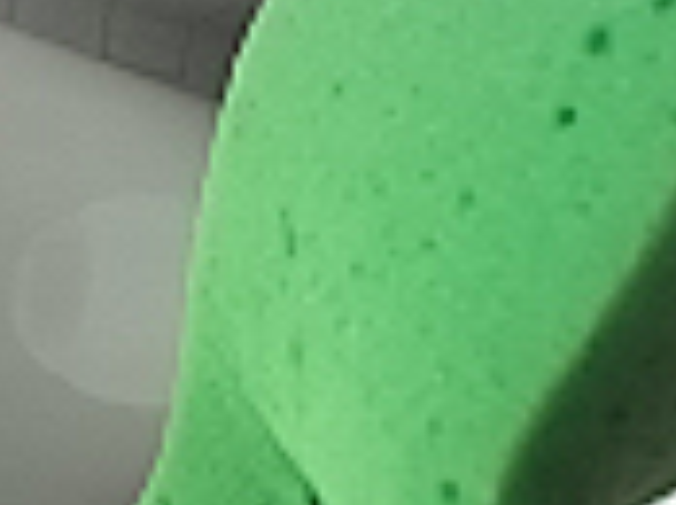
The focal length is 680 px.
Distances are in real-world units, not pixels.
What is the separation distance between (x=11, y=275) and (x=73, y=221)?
53 millimetres

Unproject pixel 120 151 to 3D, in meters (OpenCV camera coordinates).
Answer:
(-0.150, -0.069, 0.461)

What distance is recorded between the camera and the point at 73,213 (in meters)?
0.447

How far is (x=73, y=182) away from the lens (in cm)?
44.6

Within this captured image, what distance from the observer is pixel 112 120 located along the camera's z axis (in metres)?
0.463

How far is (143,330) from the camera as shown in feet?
1.539

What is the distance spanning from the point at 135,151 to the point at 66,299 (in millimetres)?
112

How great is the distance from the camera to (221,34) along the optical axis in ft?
2.134

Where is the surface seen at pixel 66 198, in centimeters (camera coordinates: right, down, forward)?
(-18.1, -3.6, 44.4)

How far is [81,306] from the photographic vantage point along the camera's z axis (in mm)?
451

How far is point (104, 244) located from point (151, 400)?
0.376 feet

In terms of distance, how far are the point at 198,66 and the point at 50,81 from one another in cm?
21.6

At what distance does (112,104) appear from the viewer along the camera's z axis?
1.530 ft

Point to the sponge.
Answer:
[508,268]

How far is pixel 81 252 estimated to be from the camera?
0.449m
